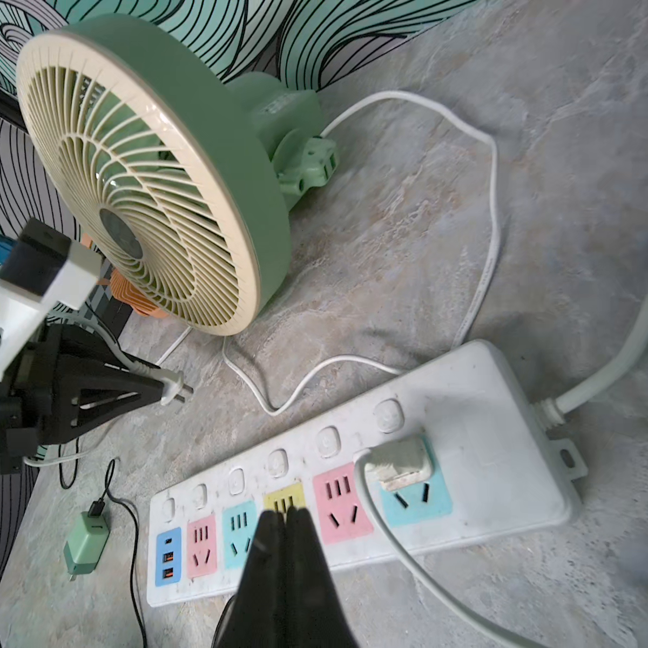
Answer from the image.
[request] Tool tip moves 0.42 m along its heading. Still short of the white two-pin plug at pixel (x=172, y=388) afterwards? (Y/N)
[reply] N.
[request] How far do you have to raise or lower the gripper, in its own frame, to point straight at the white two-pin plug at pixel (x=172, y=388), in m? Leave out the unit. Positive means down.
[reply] 0.107
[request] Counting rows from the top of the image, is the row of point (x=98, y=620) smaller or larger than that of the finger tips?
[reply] Larger.
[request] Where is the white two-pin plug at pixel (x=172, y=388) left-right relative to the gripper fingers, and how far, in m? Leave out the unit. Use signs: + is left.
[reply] 0.095
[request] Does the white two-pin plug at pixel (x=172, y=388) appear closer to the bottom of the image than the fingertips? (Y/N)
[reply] N.
